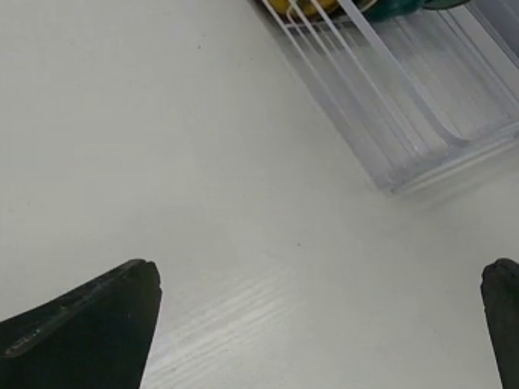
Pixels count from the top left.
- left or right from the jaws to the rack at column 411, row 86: Right.
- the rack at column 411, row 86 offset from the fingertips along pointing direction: 30.3 centimeters.
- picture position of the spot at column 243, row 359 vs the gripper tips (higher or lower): Lower.
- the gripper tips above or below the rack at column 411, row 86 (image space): Below.
